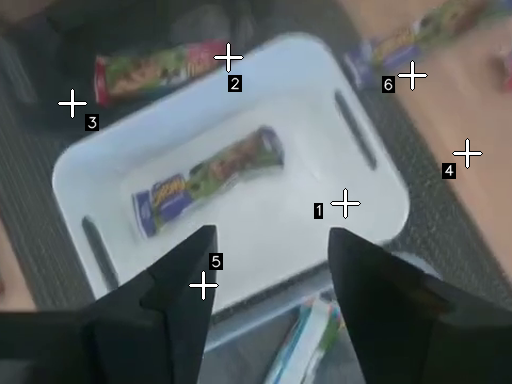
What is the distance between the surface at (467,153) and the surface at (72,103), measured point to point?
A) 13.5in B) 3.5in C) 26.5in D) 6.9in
A
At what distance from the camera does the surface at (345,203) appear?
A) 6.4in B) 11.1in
B
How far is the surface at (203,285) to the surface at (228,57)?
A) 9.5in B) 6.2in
A
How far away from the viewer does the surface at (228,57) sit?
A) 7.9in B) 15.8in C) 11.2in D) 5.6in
C
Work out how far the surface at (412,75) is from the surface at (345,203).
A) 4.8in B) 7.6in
A
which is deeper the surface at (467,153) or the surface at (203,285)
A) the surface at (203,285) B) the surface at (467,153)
B
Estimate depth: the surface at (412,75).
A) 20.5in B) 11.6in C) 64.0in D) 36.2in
B
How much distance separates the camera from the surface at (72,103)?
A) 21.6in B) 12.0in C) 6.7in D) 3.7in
B
